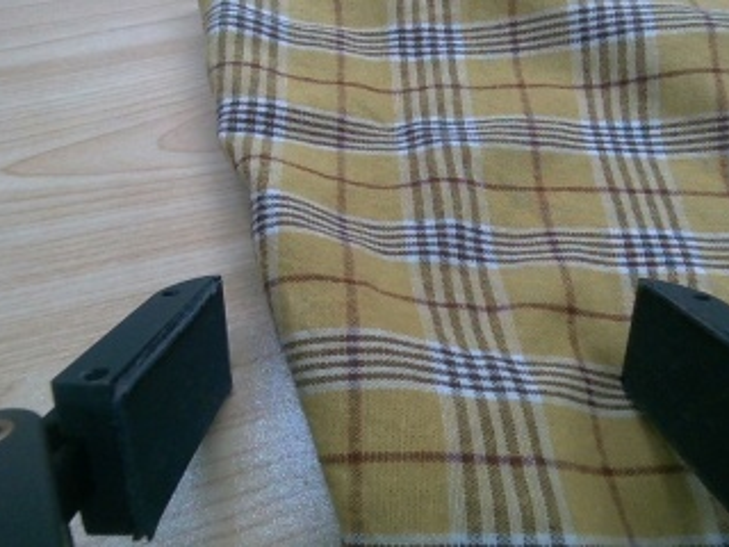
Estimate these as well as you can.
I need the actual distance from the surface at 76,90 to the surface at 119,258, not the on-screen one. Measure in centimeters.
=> 6.2 centimeters.
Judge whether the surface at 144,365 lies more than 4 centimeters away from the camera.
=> Yes.
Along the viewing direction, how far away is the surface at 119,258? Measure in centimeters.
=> 11.7 centimeters.
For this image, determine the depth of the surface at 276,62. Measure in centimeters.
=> 12.6 centimeters.
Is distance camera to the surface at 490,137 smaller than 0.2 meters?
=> Yes.
